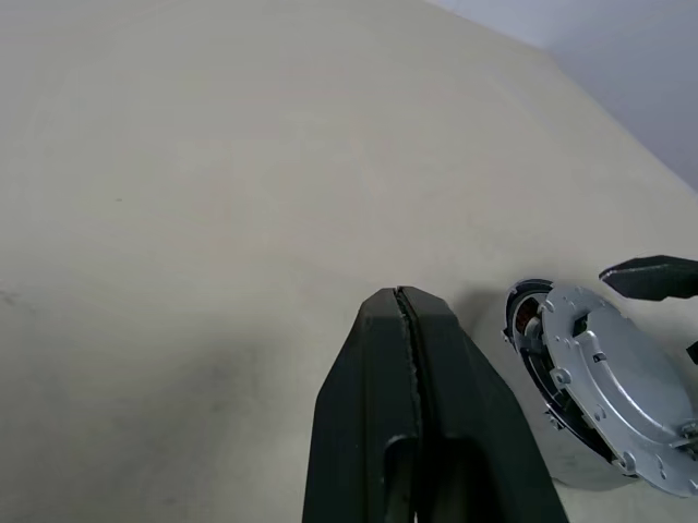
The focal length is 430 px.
Which one is more distant from the lens: the spot at 609,435 or the spot at 421,197? Answer in a sentence. -> It's the spot at 421,197.
Which one is more distant from the lens: the spot at 417,235 or the spot at 232,458? Answer in a sentence. -> It's the spot at 417,235.
Which one is more distant from the lens: the spot at 506,359 or the spot at 199,367? Answer in a sentence. -> It's the spot at 506,359.
Depth reading at the spot at 316,246? Tell me briefly. -> Estimated at 19.9 cm.
